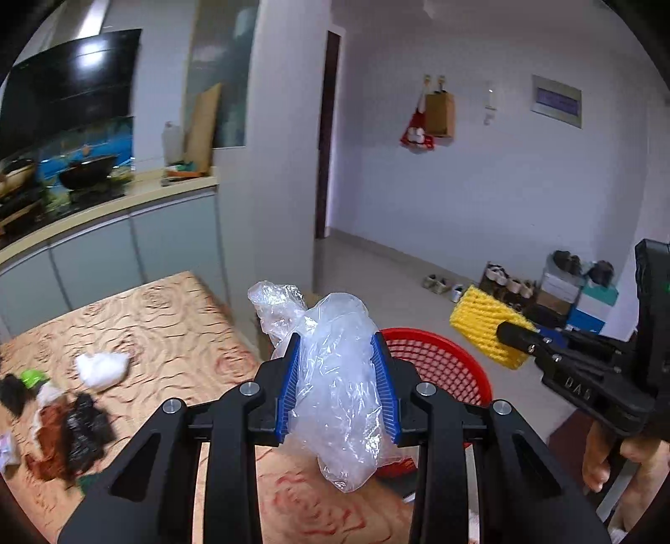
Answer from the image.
- I'm trying to figure out if the table at column 168, row 318 or the point at column 143, row 147 is closer to the camera. Which?
- The table at column 168, row 318
- At what distance from the camera does the point at column 431, row 209 appear? Give it in inches.
- Approximately 70.8 inches
- Pick the nearer of the point at column 216, row 313 and the point at column 269, row 219.
- The point at column 216, row 313
